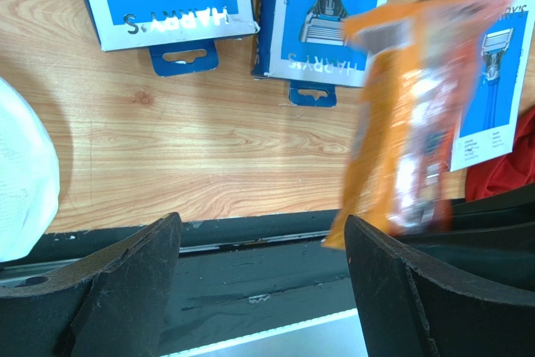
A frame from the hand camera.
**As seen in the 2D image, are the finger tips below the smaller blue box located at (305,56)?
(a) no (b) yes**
b

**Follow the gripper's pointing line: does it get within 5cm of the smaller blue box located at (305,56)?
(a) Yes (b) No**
a

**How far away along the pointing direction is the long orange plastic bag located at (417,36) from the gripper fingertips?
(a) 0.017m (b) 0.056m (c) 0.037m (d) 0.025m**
b

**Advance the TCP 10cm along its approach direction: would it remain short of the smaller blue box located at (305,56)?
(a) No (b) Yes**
b

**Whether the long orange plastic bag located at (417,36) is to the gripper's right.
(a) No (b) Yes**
b

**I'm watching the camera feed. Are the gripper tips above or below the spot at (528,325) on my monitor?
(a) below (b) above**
b

